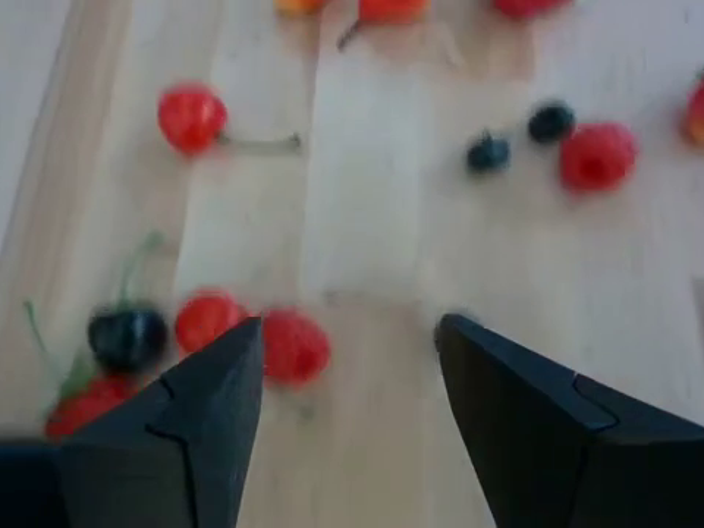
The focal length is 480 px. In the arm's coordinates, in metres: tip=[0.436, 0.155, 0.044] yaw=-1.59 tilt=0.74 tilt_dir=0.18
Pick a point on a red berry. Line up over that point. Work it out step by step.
Red berry: pixel (294, 348)
Spot straight below the gripper: (377, 374)
Gap right in the picture ≈ -0.024 m
Gap up in the picture ≈ 0.007 m
Picture right, in the arm's axes = (cos(yaw), sin(yaw)) = (cos(-1.59), sin(-1.59)) = (-0.019, -1.000)
Picture up, in the arm's axes = (-sin(yaw), cos(yaw)) = (1.000, -0.019)
Move = gap right × picture right + gap up × picture up = -0.024 × (-0.019, -1.000) + 0.007 × (1.000, -0.019) = (0.007, 0.024) m
Goal = tip + move = (0.436, 0.155) + (0.007, 0.024) = (0.443, 0.179) m
Distance to move = √(0.007² + 0.024²) = 0.025 m
Lined up before the move (within 0.02 m)? 0.025 ≥ 0.02, so no
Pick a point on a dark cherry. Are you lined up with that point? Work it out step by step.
Dark cherry: pixel (126, 336)
Spot straight below the gripper: (377, 374)
Gap right in the picture ≈ -0.077 m
Gap up in the picture ≈ 0.011 m
Picture right, in the arm's axes = (cos(yaw), sin(yaw)) = (cos(-1.59), sin(-1.59)) = (-0.019, -1.000)
Picture up, in the arm's axes = (-sin(yaw), cos(yaw)) = (1.000, -0.019)
Move = gap right × picture right + gap up × picture up = -0.077 × (-0.019, -1.000) + 0.011 × (1.000, -0.019) = (0.012, 0.077) m
Goal = tip + move = (0.436, 0.155) + (0.012, 0.077) = (0.448, 0.232) m
Distance to move = √(0.012² + 0.077²) = 0.078 m
Lined up (within 0.02 m)? 0.078 ≥ 0.02, so no
